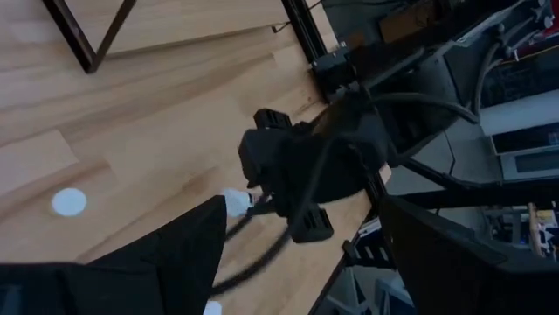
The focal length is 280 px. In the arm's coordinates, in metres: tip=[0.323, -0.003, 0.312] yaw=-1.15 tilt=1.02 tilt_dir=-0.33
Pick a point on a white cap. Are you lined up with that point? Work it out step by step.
White cap: pixel (68, 201)
Spot straight below the gripper: (81, 239)
Offset right in the image ≈ -0.031 m
Offset up in the image ≈ 0.031 m
Image right, in the arm's axes = (cos(yaw), sin(yaw)) = (cos(-1.15), sin(-1.15)) = (0.408, -0.913)
Image up, in the arm's axes = (-sin(yaw), cos(yaw)) = (0.913, 0.408)
Move = offset right · image right + offset up · image up = -0.031 · (0.408, -0.913) + 0.031 · (0.913, 0.408) = (0.016, 0.041) m
Target = tip + move = (0.323, -0.003) + (0.016, 0.041) = (0.339, 0.038) m
Distance to move = √(0.016² + 0.041²) = 0.044 m
Lined up (within 0.02 m)? 0.044 ≥ 0.02, so no
